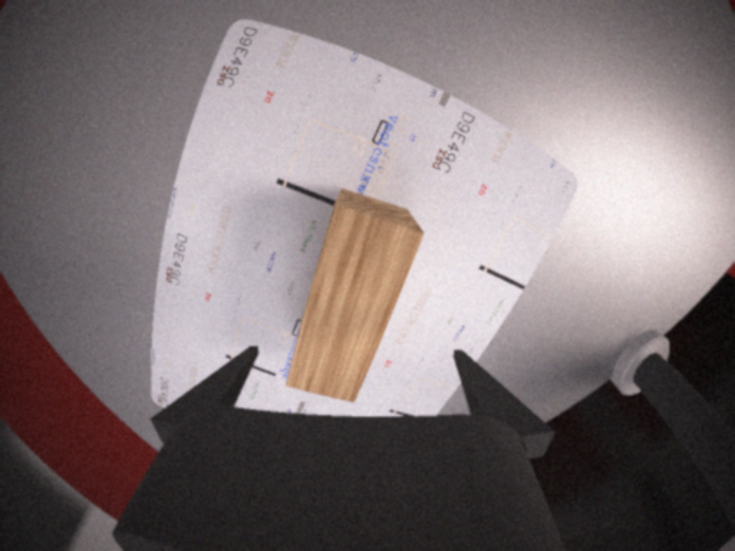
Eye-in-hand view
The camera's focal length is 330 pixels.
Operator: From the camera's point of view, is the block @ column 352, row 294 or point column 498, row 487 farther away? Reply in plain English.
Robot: It would be the block @ column 352, row 294.
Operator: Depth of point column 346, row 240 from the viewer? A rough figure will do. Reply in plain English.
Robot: I'd say 0.18 meters.
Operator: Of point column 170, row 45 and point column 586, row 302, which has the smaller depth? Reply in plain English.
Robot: Point column 170, row 45 is closer.
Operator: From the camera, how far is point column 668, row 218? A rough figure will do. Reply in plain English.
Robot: Somewhere near 0.24 meters.
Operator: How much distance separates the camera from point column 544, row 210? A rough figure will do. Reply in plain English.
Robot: Around 0.24 meters.
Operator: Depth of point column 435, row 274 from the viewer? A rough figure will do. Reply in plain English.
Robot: I'd say 0.26 meters.
